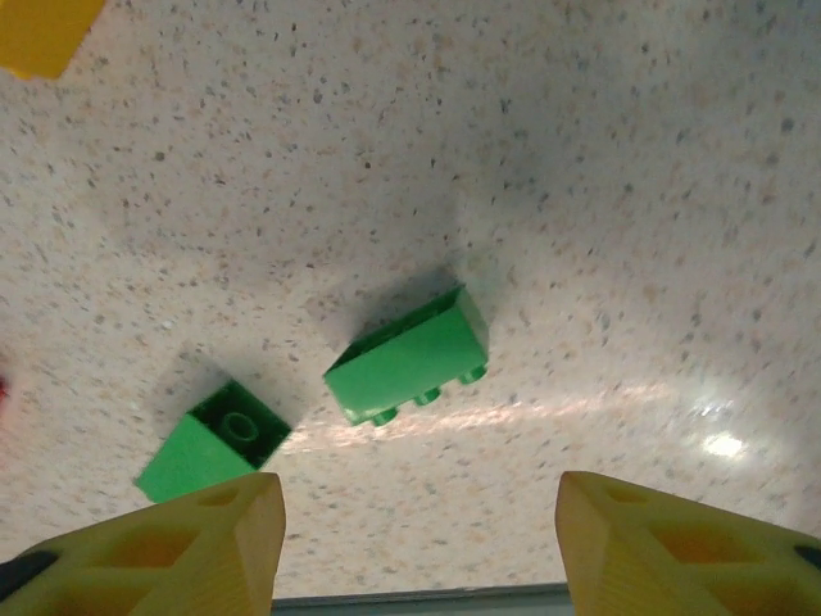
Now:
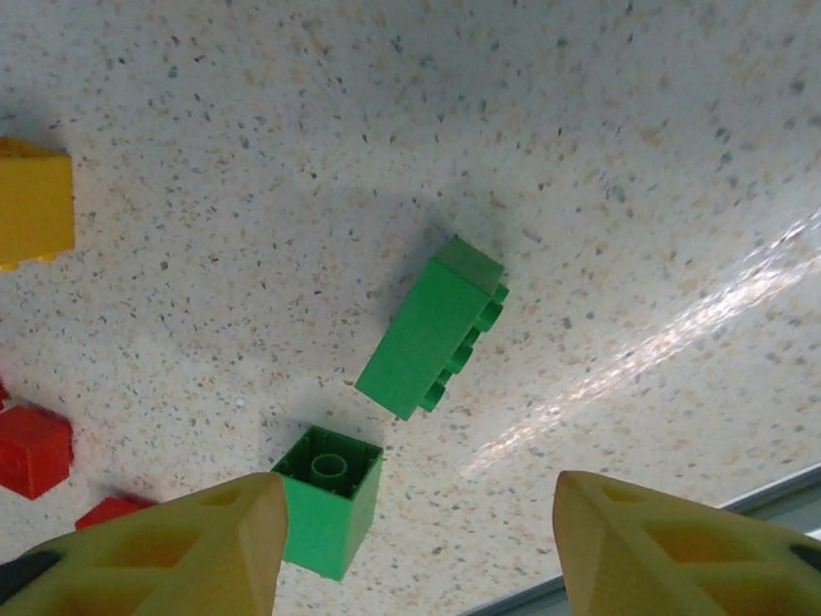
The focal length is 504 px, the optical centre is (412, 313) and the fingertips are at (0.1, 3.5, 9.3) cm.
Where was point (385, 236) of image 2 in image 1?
[402, 252]
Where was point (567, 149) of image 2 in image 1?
[588, 268]
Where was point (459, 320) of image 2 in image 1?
[450, 366]
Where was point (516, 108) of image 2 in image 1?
[568, 214]
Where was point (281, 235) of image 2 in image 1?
[304, 198]
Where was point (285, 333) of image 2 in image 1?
[255, 284]
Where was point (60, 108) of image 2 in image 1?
out of view
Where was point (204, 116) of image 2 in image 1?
[291, 49]
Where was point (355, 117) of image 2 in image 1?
[435, 140]
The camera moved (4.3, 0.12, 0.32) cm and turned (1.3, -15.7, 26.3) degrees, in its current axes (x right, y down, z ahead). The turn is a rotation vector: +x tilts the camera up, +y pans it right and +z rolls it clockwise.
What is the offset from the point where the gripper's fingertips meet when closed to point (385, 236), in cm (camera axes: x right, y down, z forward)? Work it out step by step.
In image 1: (402, 252)
Lens distortion: small
With the camera's turn undone = (402, 252) rotated by (-1.3, 15.7, -26.3) degrees = (513, 241)
Shift in x = 513 - 385 = 128 px
Pixels from centre = 513 - 412 = 101 px
Depth = (focal length * move right - pixels from centre * move ahead) / shift = (504 * 4.3 - 101 * 0.32) / 128 = (2167.2 - 32.32) / 128 = 2134.88 / 128 = 16.7 cm
Right of the camera = (x - centre x) * depth / focal length = (385 - 412) * 16.7 / 504 = -0.9 cm
Down from the camera = (y - centre y) * depth / focal length = (236 - 313) * 16.7 / 504 = -2.6 cm
From the fingertips = (right, down, depth) - fingertips = (-0.9, -2.6, 16.7) - (0.1, 3.5, 9.3) = (-1.0, -6.1, 7.4) cm
Between the fingers? no
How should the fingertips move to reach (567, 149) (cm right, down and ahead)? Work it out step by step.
In image 1: (588, 268)
Lens distortion: small
With the camera's turn undone = (588, 268) rotated by (-1.3, 15.7, -26.3) degrees = (714, 156)
Shift in x = 714 - 567 = 147 px
Pixels from centre = 714 - 412 = 302 px
Depth = (focal length * move right - pixels from centre * move ahead) / shift = (504 * 4.3 - 302 * 0.32) / 147 = (2167.2 - 96.64) / 147 = 2070.56 / 147 = 14.1 cm
Right of the camera = (x - centre x) * depth / focal length = (567 - 412) * 14.1 / 504 = 4.3 cm
Down from the camera = (y - centre y) * depth / focal length = (149 - 313) * 14.1 / 504 = -4.6 cm
From the fingertips = (right, down, depth) - fingertips = (4.3, -4.6, 14.1) - (0.1, 3.5, 9.3) = (4.2, -8.1, 4.8) cm
Between the fingers? no
